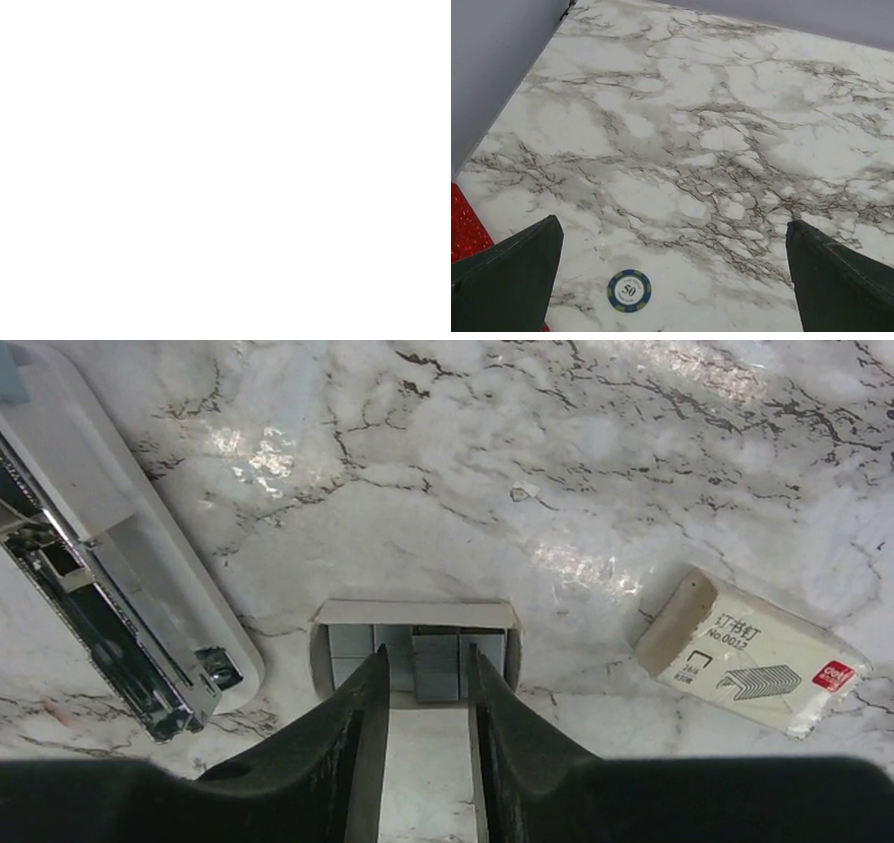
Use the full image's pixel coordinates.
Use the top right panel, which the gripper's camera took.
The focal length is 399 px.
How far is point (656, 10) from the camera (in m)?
0.615
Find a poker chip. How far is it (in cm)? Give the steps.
Pixel: (628, 290)
Edge pixels: (606, 291), (650, 291)
Size in pixels = 650 - 606 = 44 px
Physical size ≈ 4.0 cm
Distance from the camera = focal length × physical size / size in pixels = 399 × 4.0 / 44 = 36.3 cm
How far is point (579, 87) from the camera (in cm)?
50.5
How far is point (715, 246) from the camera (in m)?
0.396
